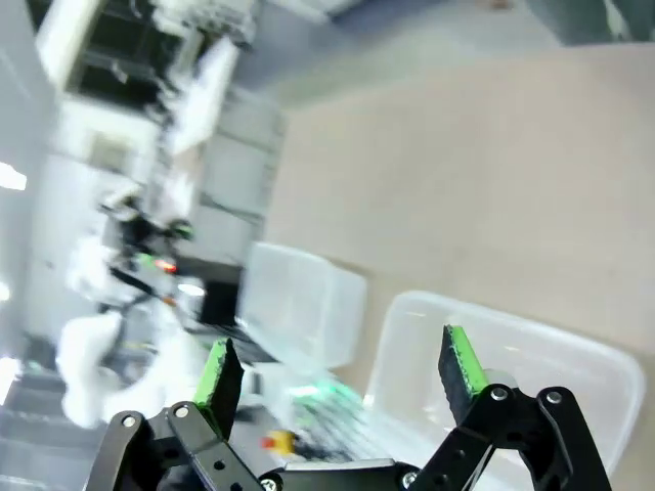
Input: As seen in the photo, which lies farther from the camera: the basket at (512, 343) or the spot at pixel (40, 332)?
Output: The spot at pixel (40, 332)
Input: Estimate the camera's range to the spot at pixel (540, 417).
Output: 9.2 cm
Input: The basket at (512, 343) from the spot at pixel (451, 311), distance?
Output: 10.5 cm
